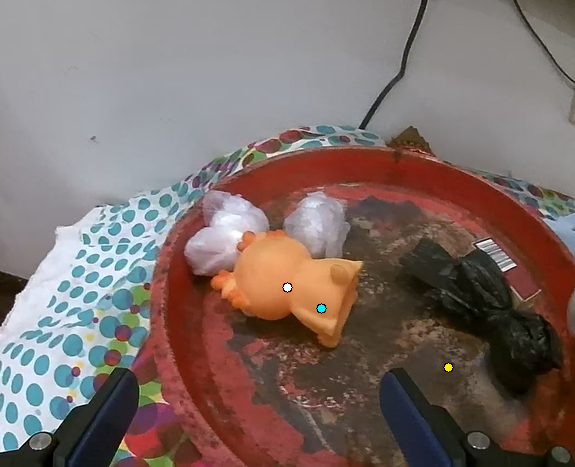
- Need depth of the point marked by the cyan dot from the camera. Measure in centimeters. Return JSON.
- {"estimate_cm": 16.4}
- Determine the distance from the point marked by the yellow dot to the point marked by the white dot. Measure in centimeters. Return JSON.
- {"estimate_cm": 11.2}
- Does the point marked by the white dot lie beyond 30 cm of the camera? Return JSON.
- {"estimate": false}
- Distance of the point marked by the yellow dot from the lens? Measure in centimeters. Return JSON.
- {"estimate_cm": 17.5}
